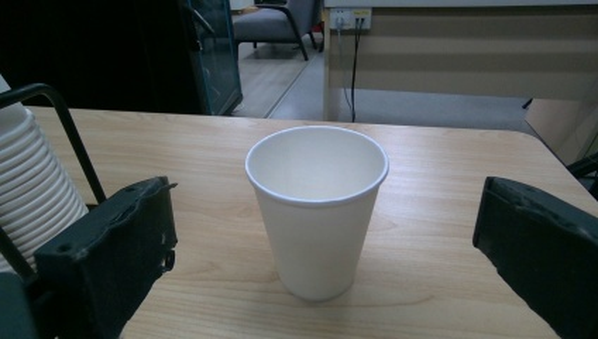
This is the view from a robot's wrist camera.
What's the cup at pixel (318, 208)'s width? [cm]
~6.2 centimeters.

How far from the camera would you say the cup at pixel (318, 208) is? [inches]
~5.4 inches.

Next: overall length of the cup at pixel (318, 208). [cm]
~10.2 centimeters.

